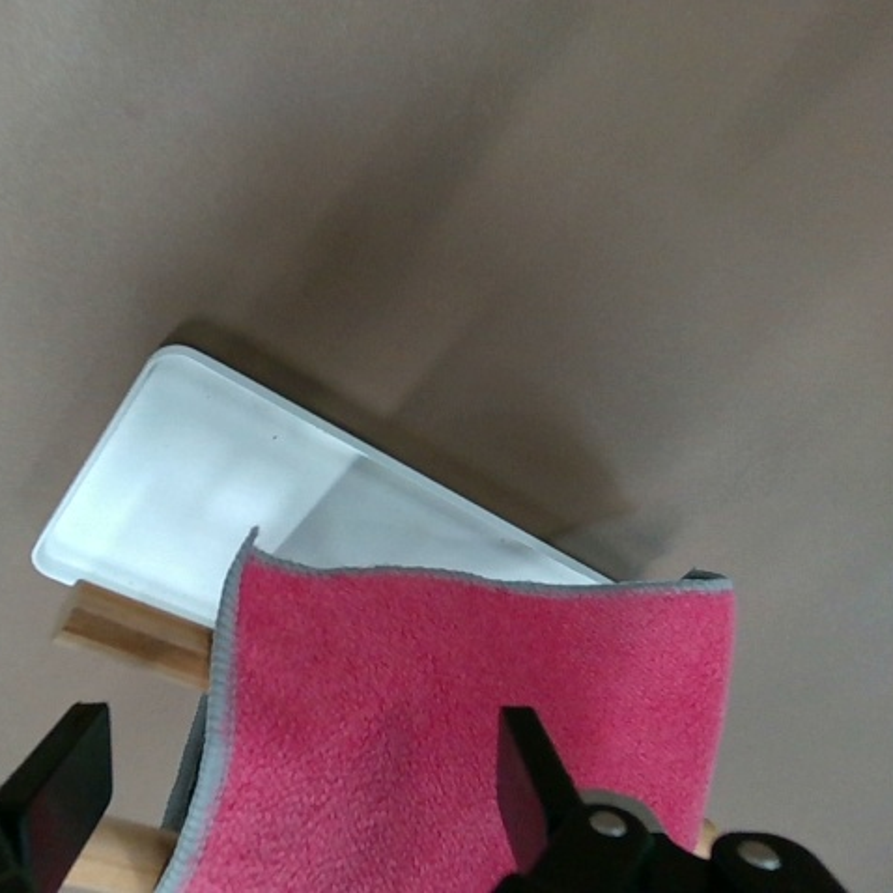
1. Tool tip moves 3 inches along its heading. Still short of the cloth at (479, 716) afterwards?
Nope
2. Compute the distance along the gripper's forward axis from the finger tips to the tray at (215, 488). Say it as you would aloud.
Four inches
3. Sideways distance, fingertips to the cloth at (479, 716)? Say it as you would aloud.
Right two inches
